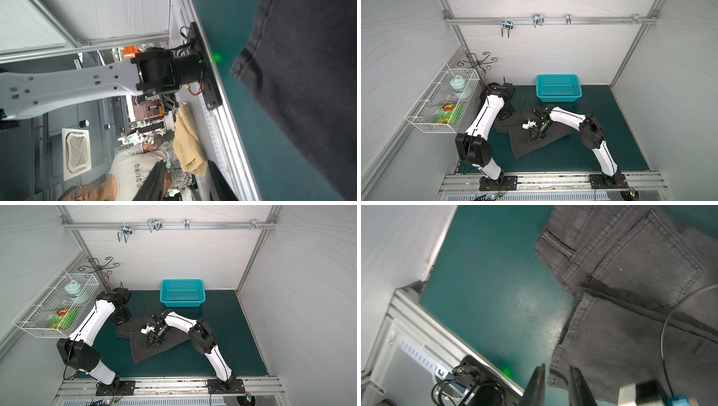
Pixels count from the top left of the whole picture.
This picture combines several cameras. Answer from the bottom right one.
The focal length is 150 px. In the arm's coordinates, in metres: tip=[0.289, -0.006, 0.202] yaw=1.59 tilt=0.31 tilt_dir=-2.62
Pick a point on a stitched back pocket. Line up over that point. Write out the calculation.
Stitched back pocket: pixel (648, 263)
Where the gripper would land: (574, 300)
Error right in the picture ≈ 0.117 m
Error up in the picture ≈ 0.063 m
Picture right, in the arm's axes = (cos(yaw), sin(yaw)) = (cos(1.59), sin(1.59)) = (-0.019, 1.000)
Picture up, in the arm's axes = (-sin(yaw), cos(yaw)) = (-1.000, -0.019)
Move = error right · picture right + error up · picture up = 0.117 · (-0.019, 1.000) + 0.063 · (-1.000, -0.019) = (-0.065, 0.116) m
New position = tip + move = (0.289, -0.006) + (-0.065, 0.116) = (0.224, 0.110) m
Length of the move = √((-0.065)² + 0.116²) = 0.133 m
Lined up before moving (within 0.02 m)? 0.133 ≥ 0.02, so no
